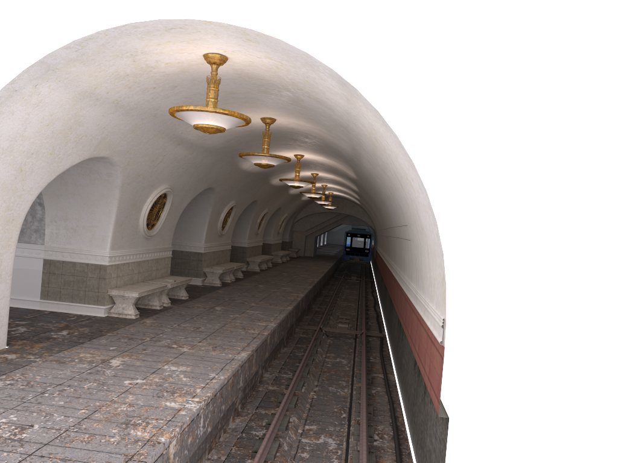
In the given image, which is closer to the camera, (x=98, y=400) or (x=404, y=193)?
(x=98, y=400)

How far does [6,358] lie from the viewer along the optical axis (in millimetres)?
6856

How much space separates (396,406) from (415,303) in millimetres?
2533

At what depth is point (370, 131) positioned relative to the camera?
6654mm

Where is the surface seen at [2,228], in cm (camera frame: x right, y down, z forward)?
(-400, -4, 697)

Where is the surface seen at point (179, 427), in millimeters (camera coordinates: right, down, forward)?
(-1237, 1872, 5116)

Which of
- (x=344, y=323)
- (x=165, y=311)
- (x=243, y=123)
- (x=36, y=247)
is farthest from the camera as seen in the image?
(x=344, y=323)

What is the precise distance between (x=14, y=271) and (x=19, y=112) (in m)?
5.16

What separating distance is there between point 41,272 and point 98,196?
1897 mm

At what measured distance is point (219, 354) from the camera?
7973 mm

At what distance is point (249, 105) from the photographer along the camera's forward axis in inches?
360

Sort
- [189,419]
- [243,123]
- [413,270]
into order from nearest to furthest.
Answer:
[189,419] → [243,123] → [413,270]

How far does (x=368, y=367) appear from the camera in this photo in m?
11.7

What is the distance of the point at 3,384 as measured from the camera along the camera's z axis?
5861mm

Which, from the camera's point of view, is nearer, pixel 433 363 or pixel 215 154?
pixel 433 363

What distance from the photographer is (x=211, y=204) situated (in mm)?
15630

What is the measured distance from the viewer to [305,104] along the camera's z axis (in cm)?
815

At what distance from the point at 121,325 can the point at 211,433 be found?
3.33 meters

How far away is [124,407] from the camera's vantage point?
551 centimetres

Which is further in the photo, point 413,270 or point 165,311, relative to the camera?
point 165,311

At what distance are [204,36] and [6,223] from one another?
3.67 meters

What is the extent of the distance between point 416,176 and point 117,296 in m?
6.86

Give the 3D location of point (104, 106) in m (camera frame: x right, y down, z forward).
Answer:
(-2.79, -1.71, 7.29)
